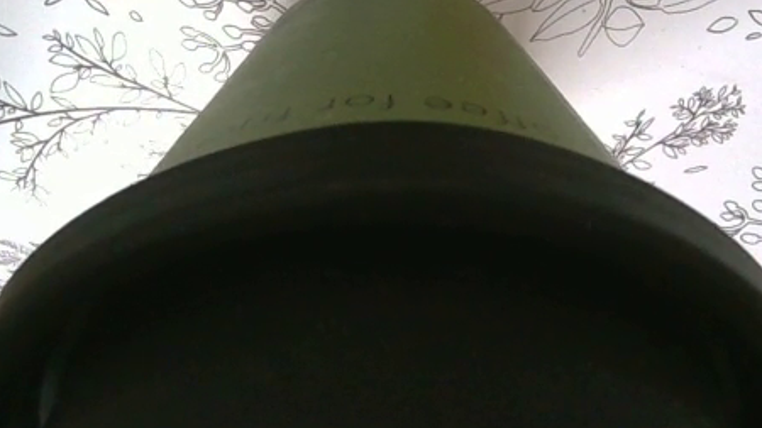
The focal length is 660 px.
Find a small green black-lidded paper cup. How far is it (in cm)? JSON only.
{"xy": [386, 305], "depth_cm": 5.1}
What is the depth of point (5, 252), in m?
0.187
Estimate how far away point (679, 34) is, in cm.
15.7
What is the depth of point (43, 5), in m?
0.153
